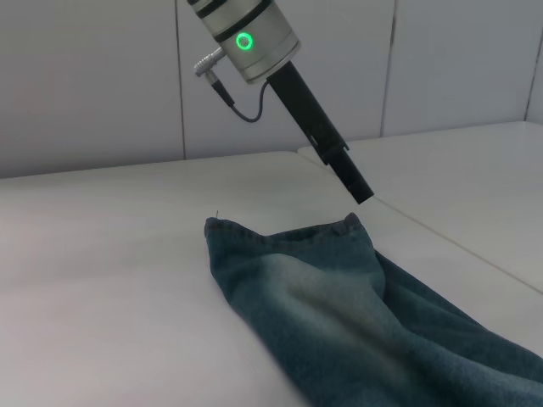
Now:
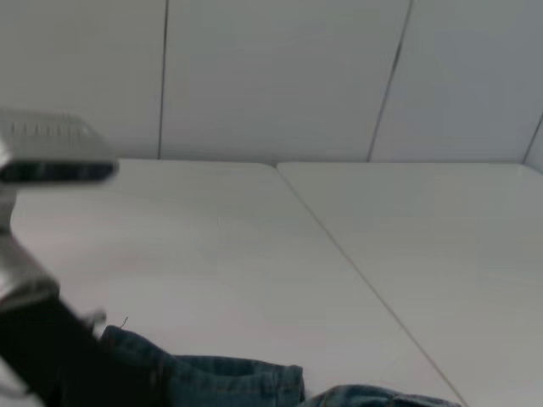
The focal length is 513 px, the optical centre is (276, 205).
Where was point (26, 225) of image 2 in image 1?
[82, 220]
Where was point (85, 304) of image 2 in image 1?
[161, 268]
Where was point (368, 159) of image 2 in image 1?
[381, 135]
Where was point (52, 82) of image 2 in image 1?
[78, 95]
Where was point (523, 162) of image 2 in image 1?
[525, 119]
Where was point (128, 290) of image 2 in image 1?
[197, 253]
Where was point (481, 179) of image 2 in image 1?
[491, 136]
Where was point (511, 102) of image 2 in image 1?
[503, 61]
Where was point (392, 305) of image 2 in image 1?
[448, 234]
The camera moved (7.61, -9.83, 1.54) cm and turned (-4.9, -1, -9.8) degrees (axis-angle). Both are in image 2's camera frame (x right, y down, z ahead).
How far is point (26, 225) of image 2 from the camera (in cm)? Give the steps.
Same point in image 1: (82, 220)
Lens distortion: small
Corrected for the turn = (82, 220) rotated by (4.9, 1, 9.8) degrees = (95, 144)
Shift in y = 144 - 225 = -81 px
Pixels from centre = 144 - 205 = -61 px
Depth = (focal length · move down - pixels from centre · move ahead) / shift = (513 · (-9.83) - (-61) · 1.54) / (-81) = (-5042.79 - (-93.94)) / (-81) = -4948.85 / (-81) = 61.1 cm
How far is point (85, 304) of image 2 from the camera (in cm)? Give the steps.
Same point in image 1: (161, 268)
Lens distortion: small
Corrected for the turn = (161, 268) rotated by (4.9, 1, 9.8) degrees = (166, 204)
Shift in y = 204 - 304 = -100 px
Pixels from centre = 204 - 205 = -1 px
Depth = (focal length · move down - pixels from centre · move ahead) / shift = (513 · (-9.83) - (-1) · 1.54) / (-100) = (-5042.79 - (-1.54)) / (-100) = -5041.25 / (-100) = 50.4 cm
